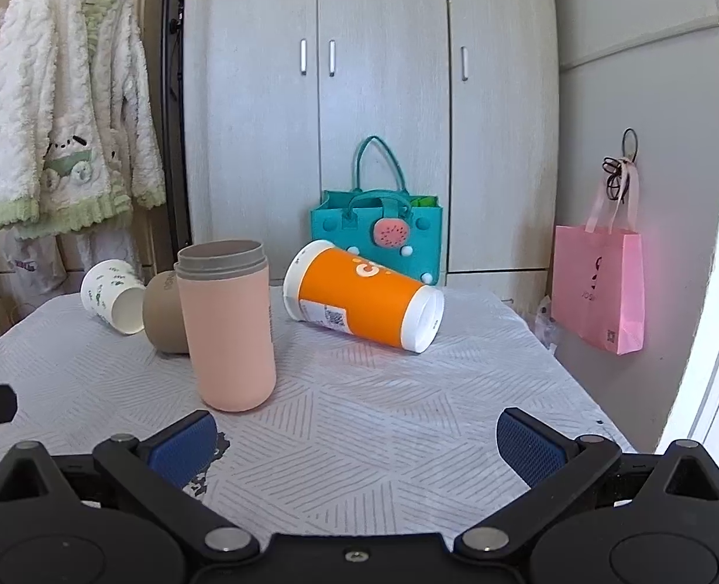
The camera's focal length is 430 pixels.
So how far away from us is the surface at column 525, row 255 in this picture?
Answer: ~125.7 cm
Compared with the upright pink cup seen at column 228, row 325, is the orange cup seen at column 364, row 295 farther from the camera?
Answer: yes
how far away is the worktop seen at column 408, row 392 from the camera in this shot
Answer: ~32.8 cm
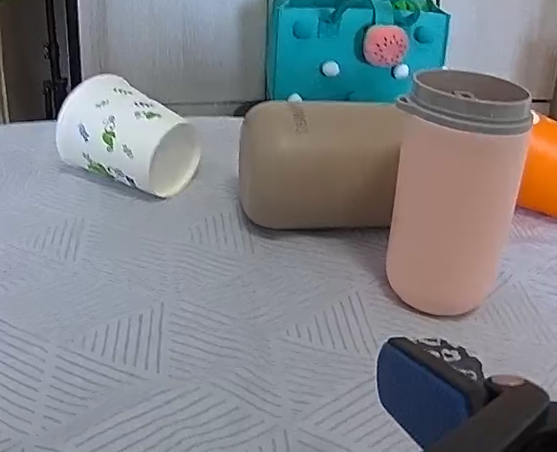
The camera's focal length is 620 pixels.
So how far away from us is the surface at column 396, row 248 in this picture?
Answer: ~30.6 cm
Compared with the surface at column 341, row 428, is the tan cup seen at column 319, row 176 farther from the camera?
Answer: yes
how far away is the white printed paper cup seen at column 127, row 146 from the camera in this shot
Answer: ~37.4 cm
